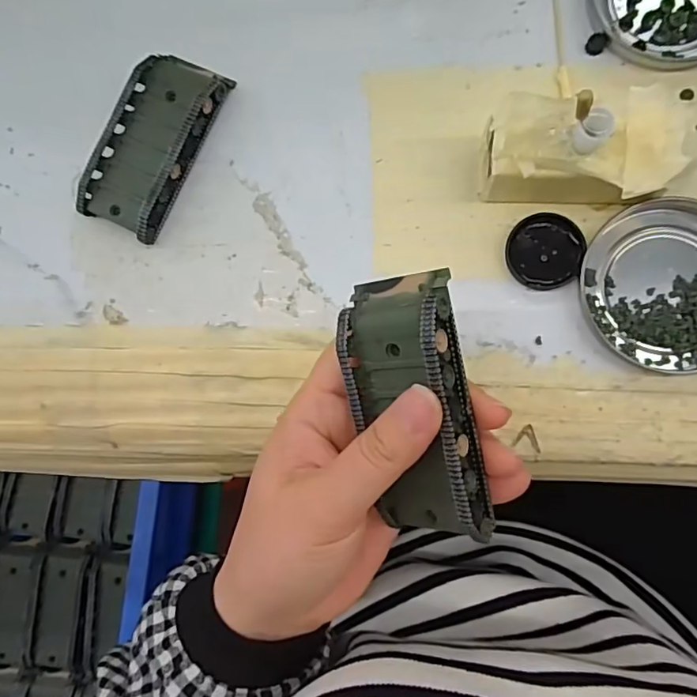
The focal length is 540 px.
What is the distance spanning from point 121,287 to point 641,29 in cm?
29.3

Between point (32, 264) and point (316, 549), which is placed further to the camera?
point (32, 264)

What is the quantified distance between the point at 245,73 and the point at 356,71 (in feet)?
0.195

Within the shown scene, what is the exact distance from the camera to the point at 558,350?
25.7cm

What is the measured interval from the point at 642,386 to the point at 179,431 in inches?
8.71

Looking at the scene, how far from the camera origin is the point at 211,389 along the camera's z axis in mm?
267

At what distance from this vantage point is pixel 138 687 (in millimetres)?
241

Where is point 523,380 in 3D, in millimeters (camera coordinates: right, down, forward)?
(83, 15, 257)

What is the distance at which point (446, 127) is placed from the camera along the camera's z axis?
275 mm

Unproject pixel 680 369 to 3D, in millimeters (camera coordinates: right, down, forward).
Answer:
(152, 10, 248)

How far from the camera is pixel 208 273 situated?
283 mm

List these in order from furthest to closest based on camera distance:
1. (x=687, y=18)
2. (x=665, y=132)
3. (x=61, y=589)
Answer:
(x=61, y=589)
(x=687, y=18)
(x=665, y=132)

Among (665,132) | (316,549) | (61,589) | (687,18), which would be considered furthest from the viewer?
(61,589)

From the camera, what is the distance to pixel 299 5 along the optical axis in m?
0.296

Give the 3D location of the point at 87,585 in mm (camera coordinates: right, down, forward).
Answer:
(-208, 189, 434)

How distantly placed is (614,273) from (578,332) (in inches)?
1.27

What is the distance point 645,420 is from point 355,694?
0.558ft

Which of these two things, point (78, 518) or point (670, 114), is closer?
point (670, 114)

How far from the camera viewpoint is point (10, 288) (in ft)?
0.967

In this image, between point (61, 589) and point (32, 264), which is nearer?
point (32, 264)

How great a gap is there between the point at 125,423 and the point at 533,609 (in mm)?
235

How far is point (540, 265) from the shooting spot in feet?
0.853

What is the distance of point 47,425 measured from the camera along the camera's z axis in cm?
28.1
